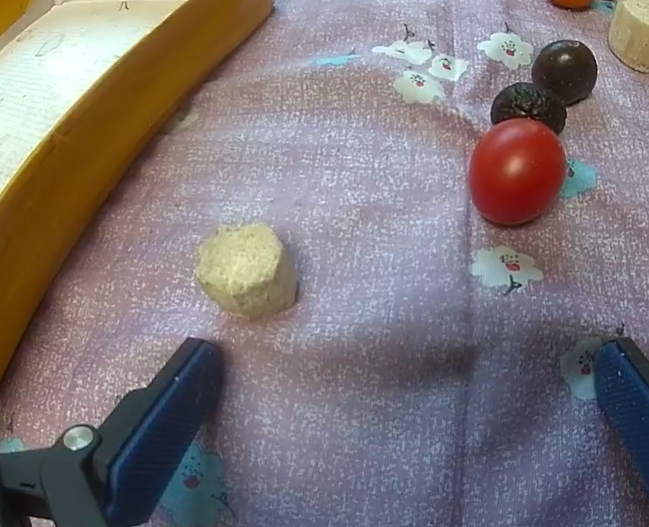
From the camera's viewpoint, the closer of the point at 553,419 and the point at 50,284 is the point at 553,419.
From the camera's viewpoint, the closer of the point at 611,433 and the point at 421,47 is the point at 611,433.
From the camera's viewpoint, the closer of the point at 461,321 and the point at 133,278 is the point at 461,321.
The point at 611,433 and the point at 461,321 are 5.1 centimeters apart.
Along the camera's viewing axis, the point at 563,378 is 10.2 centimeters out.
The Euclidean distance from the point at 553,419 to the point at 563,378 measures 1.1 centimeters.
